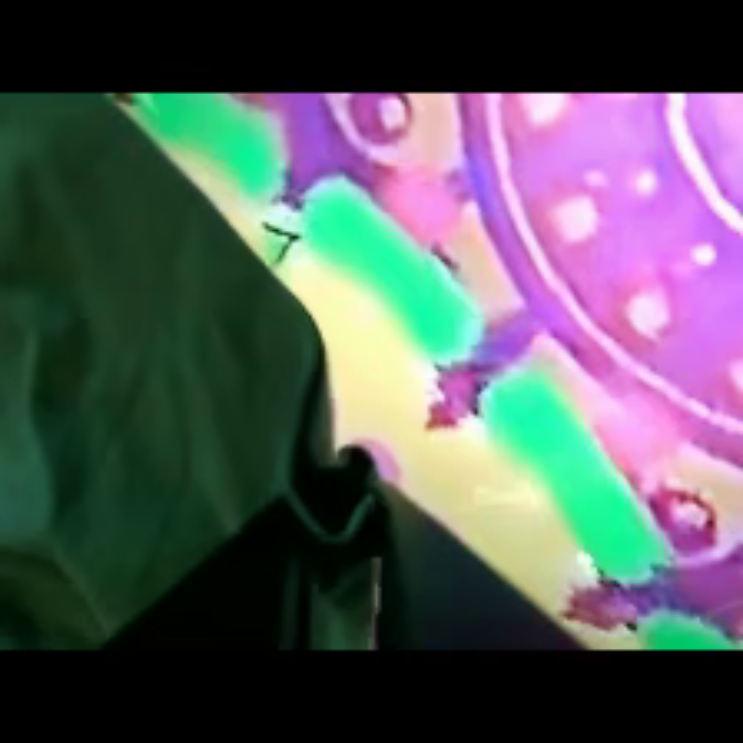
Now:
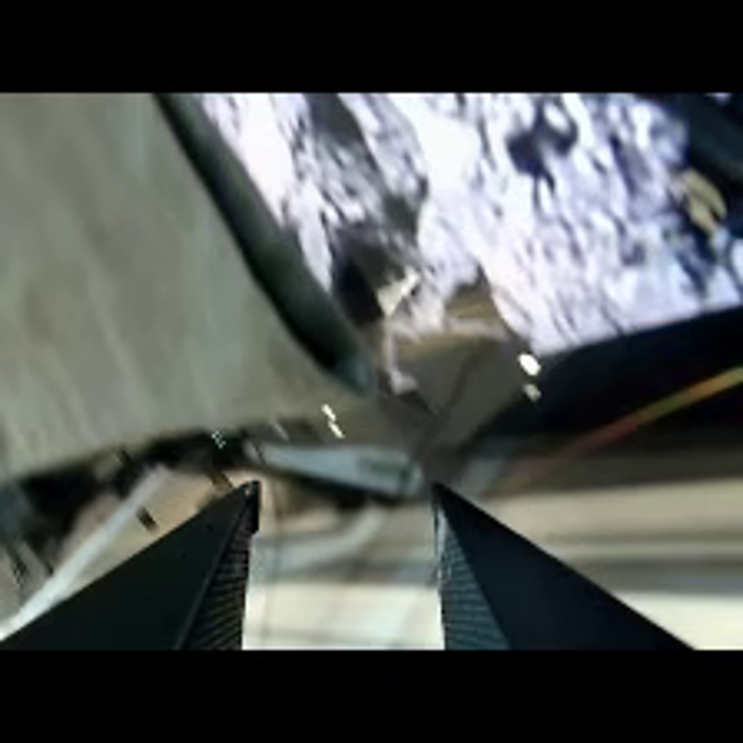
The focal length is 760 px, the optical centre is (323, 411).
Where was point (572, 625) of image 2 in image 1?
on the gripper
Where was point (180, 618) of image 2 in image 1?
on the gripper
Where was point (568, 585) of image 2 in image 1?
on the gripper
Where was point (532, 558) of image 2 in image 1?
on the gripper
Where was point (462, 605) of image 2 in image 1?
on the gripper
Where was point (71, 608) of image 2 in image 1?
on the gripper
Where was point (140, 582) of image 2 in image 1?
on the gripper
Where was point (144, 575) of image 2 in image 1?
on the gripper
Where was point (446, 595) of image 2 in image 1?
on the gripper
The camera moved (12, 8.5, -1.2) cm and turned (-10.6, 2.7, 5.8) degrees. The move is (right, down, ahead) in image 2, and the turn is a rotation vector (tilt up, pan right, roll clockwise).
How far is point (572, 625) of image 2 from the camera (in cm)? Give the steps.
Match in image 1: it moves with the camera, so can't triangulate
Estimated depth ~ 10.4 cm
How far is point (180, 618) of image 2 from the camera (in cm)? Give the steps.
Match in image 1: it moves with the camera, so can't triangulate
Estimated depth ~ 11.2 cm
